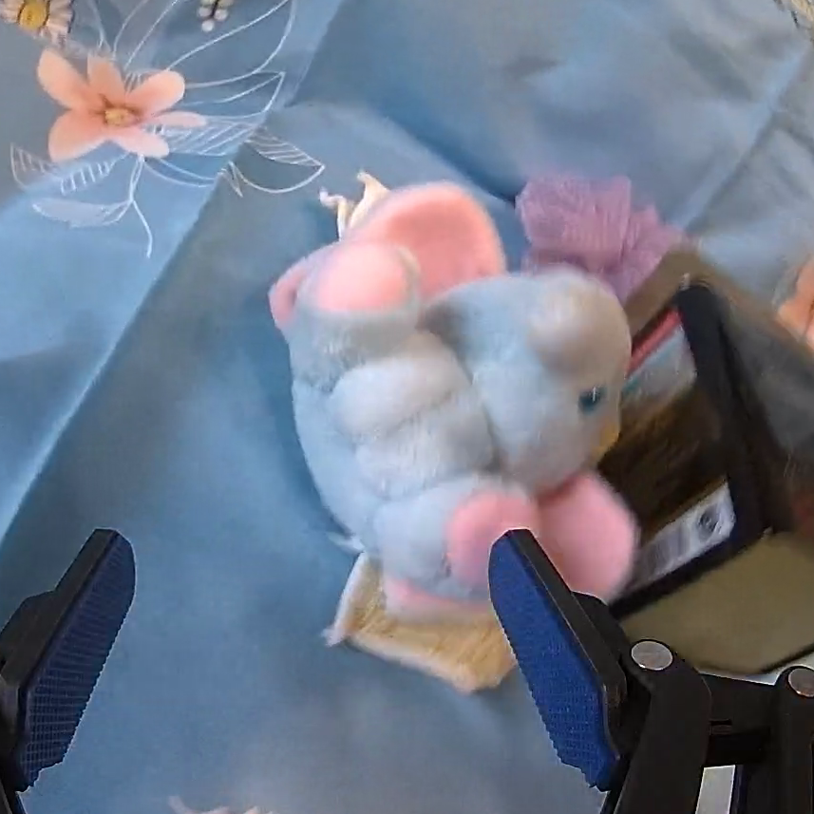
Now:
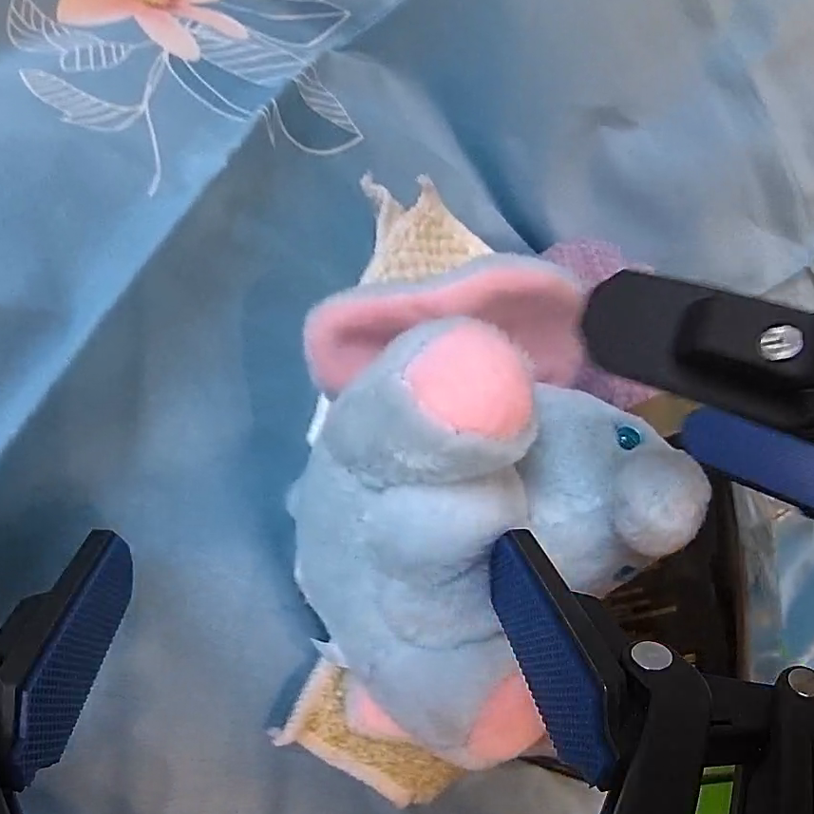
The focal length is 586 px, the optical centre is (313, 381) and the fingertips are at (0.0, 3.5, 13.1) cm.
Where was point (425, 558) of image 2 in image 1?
[371, 422]
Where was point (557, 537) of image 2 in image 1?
[497, 387]
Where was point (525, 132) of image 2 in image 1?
[463, 108]
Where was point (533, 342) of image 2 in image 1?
[448, 250]
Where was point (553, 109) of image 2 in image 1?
[475, 78]
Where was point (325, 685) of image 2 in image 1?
[364, 583]
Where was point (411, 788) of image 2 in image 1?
[469, 665]
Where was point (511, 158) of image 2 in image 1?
[462, 134]
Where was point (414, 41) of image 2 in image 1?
[344, 73]
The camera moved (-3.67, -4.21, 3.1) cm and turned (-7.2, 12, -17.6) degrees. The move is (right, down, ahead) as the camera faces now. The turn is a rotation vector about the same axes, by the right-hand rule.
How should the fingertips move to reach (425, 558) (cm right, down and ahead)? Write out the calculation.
In image 1: (371, 422)
Lens distortion: small
Corrected for the turn = (371, 422) rotated by (7.2, -12, 17.6) degrees = (246, 346)
Disparity in y = 346 - 558 = -212 px
Pixels from centre = 346 - 381 = -35 px
Depth = (focal length * move down - pixels from centre * move ahead) / disparity = (586 * (-4.21) - (-35) * 3.1) / (-212) = (-2467.06 - (-108.5)) / (-212) = -2358.56 / (-212) = 11.1 cm
Right of the camera: about 2.2 cm
Down from the camera: about 3.5 cm
From the fingertips = (right, down, depth) - fingertips = (2.2, 3.5, 11.1) - (0.0, 3.5, 13.1) = (2.2, 0.0, -2.0) cm
Is that point where the fingertips would close? maybe
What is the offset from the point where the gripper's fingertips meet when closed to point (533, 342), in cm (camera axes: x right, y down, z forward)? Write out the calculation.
In image 1: (448, 250)
Lens distortion: small
Corrected for the turn = (448, 250) rotated by (7.2, -12, 17.6) degrees = (371, 206)
Disparity in x = 371 - 533 = -162 px
Pixels from centre = 371 - 313 = 58 px
Depth = (focal length * move right - pixels from centre * move ahead) / disparity = (586 * (-3.67) - 58 * 3.1) / (-162) = (-2150.62 - 179.8) / (-162) = -2330.42 / (-162) = 14.4 cm
Right of the camera: about 5.7 cm
Down from the camera: about -1.0 cm
From the fingertips = (right, down, depth) - fingertips = (5.7, -1.0, 14.4) - (0.0, 3.5, 13.1) = (5.7, -4.5, 1.3) cm
Is that point where the fingertips would close? no
